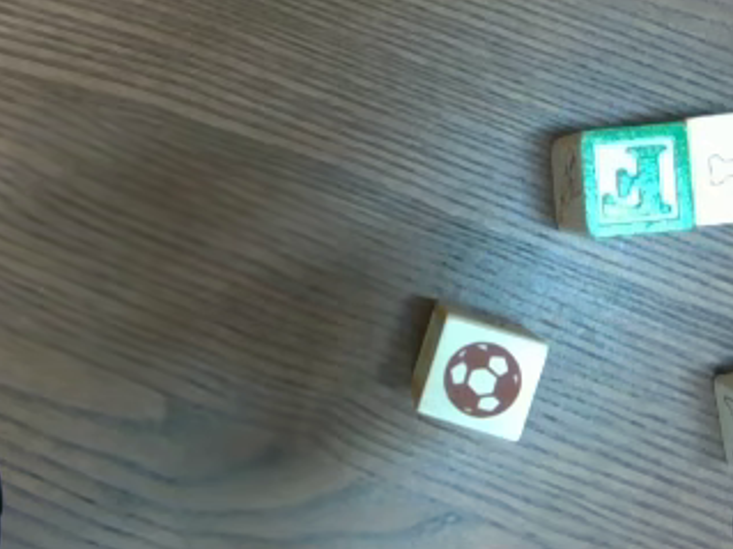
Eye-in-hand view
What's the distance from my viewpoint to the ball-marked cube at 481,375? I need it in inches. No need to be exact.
8in

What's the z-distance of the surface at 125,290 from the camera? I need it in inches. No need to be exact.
9in

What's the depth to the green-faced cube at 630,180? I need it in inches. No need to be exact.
8in

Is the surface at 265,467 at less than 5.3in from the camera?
no

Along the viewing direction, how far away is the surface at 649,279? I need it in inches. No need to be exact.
10in

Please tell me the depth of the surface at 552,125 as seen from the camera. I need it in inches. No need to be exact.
9in

